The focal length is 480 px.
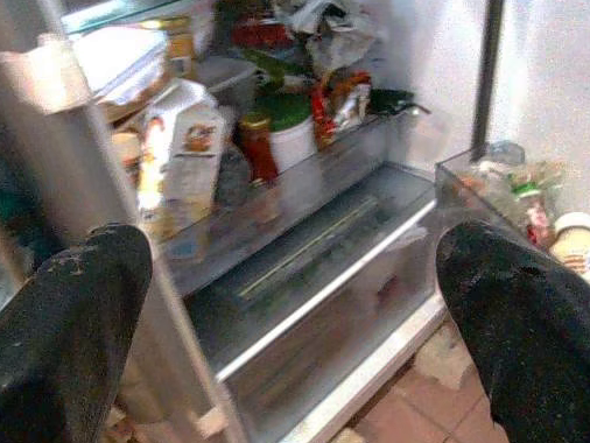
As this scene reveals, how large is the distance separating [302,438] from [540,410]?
75.9 cm

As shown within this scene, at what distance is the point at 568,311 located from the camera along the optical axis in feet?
0.222

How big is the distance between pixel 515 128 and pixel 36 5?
1.883 feet

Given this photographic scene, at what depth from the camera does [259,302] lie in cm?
64.0

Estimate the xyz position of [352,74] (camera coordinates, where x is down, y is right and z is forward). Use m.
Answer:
(-0.221, 0.086, 0.723)

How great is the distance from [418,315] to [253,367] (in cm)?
41.1

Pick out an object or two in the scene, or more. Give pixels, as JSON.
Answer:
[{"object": "clear drawer", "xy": [324, 297]}]

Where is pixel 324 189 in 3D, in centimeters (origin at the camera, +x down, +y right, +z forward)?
(-5.0, 4.6, 75.4)

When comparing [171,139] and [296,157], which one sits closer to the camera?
[171,139]

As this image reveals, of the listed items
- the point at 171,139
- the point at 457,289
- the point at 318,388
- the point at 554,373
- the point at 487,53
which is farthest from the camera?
the point at 318,388

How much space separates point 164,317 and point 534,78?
51.0cm

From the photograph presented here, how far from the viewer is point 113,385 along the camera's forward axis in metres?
0.083

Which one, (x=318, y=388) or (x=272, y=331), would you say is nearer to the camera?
(x=272, y=331)

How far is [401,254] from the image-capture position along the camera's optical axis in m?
0.747

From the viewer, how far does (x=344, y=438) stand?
2.678 feet

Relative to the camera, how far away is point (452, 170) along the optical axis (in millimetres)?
639

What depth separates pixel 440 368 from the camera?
2.990 ft

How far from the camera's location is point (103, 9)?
47.1 centimetres
